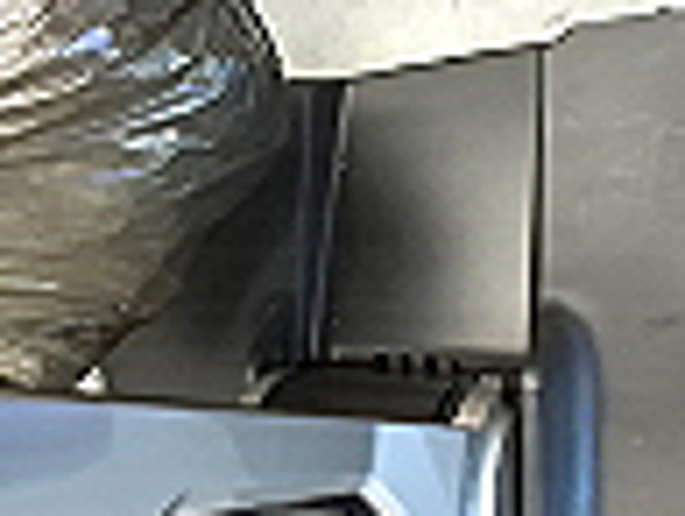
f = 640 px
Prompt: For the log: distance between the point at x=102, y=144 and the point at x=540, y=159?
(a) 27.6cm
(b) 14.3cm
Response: a

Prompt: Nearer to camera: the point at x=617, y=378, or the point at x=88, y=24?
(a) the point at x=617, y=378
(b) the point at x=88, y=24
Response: b

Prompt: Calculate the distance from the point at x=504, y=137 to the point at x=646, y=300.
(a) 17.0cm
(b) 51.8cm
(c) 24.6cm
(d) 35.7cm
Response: a

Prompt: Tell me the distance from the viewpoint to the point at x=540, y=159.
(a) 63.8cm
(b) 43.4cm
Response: b

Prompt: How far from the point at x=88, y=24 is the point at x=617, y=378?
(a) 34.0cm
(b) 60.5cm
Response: a

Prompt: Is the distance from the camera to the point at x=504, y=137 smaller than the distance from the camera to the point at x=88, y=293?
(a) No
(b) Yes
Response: a

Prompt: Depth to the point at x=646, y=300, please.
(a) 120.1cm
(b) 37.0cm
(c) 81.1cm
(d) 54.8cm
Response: b

